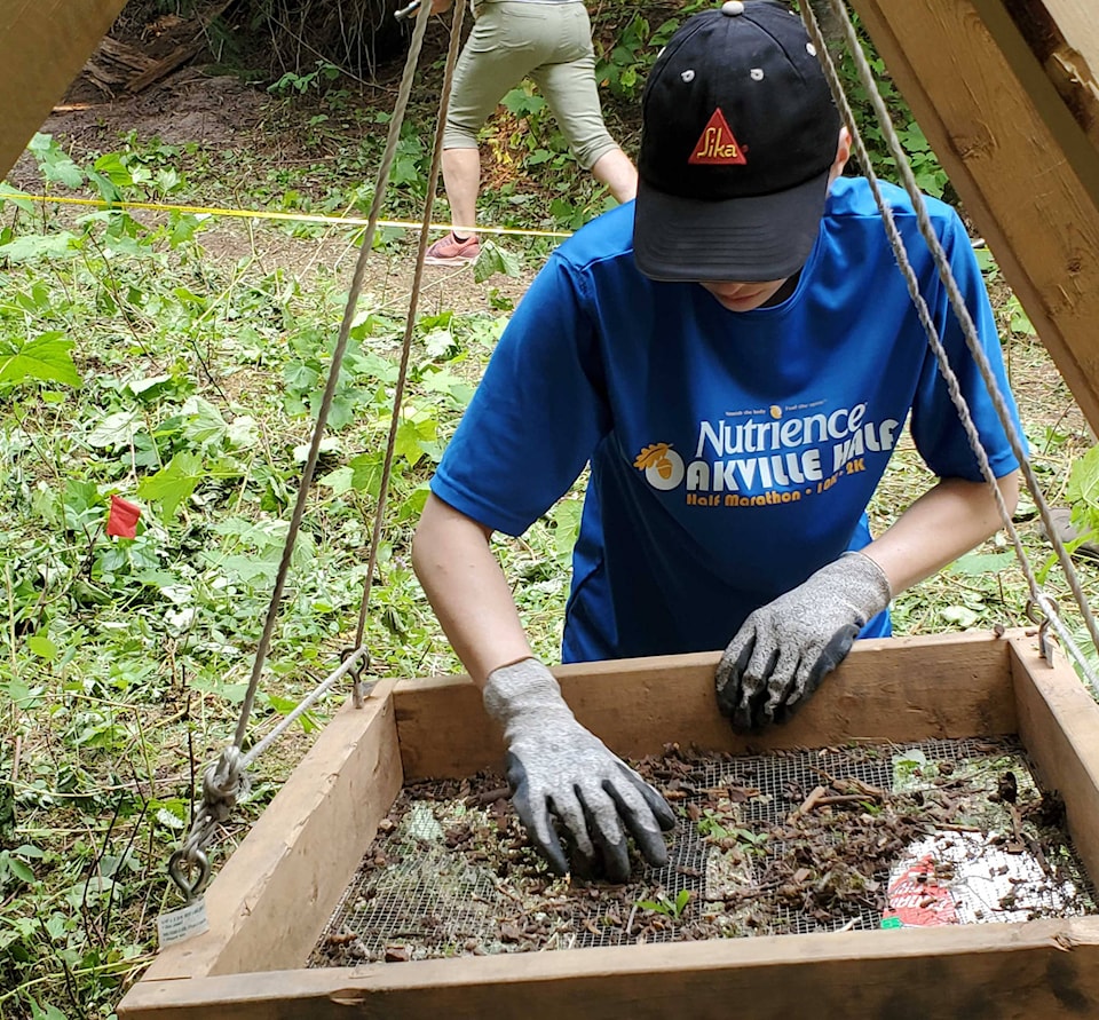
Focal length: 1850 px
Lengthwise, the wooden beam @ (696, 719) comes in at around 55 centimetres.
The span of the blue t-shirt from edge to edge is 51 centimetres.
The width of the wooden beam @ (696, 719) is 9 centimetres.
The gray work glove @ (571, 777) is roughly 9 centimetres across.
